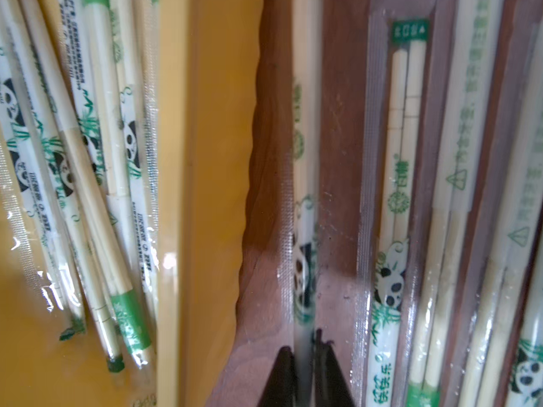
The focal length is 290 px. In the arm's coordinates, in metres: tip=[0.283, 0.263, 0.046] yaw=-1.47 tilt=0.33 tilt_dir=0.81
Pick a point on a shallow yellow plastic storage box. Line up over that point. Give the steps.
Shallow yellow plastic storage box: pixel (14, 396)
Where the gripper would land: (328, 312)
Gap right in the image ≈ -0.138 m
Gap up in the image ≈ -0.040 m
Image right, in the arm's axes = (cos(yaw), sin(yaw)) = (cos(-1.47), sin(-1.47)) = (0.101, -0.995)
Image up, in the arm's axes = (-sin(yaw), cos(yaw)) = (0.995, 0.101)
Move = gap right · image right + gap up · image up = -0.138 · (0.101, -0.995) + (-0.040) · (0.995, 0.101) = (-0.054, 0.133) m
Target = tip + move = (0.283, 0.263) + (-0.054, 0.133) = (0.229, 0.396) m
Distance to move = √((-0.054)² + 0.133²) = 0.144 m
Lined up before moving (within 0.02 m)? 0.144 ≥ 0.02, so no
